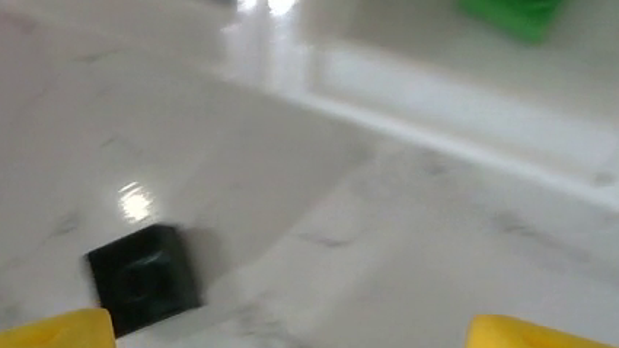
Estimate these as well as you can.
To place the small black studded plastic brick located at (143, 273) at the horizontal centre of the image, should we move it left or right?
Right
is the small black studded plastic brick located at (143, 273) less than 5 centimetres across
Yep
